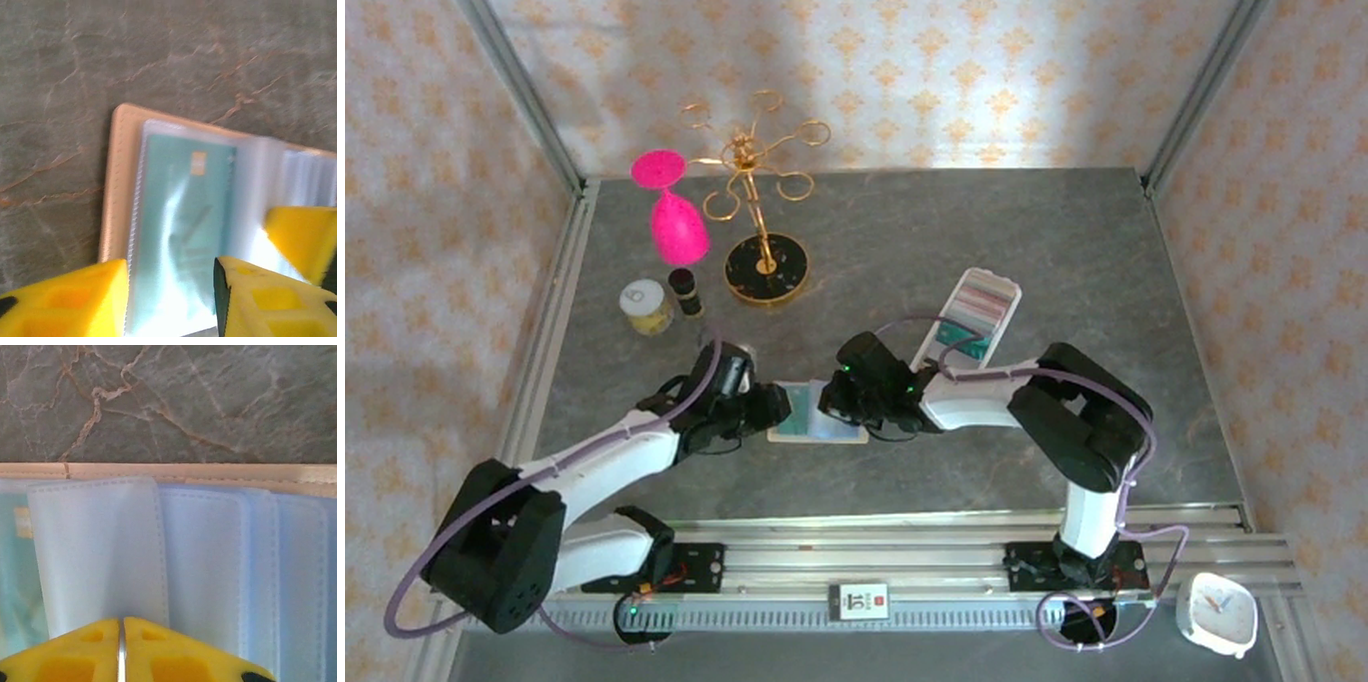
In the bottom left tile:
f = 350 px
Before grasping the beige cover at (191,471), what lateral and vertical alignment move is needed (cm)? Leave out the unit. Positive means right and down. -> [1.6, -4.2]
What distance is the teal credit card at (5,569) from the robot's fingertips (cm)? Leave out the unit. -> 6.0
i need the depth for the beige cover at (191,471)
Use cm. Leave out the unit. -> 8.5
